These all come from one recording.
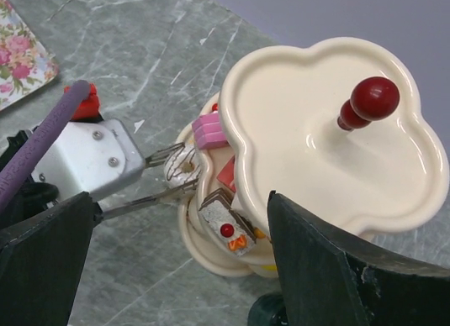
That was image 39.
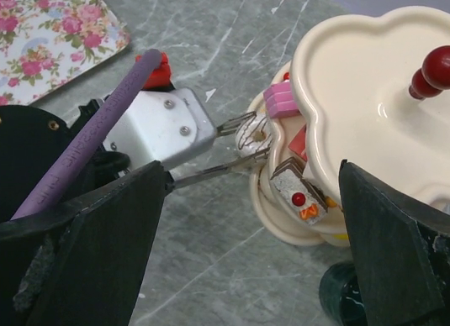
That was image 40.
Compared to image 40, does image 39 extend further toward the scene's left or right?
right

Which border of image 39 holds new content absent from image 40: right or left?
right

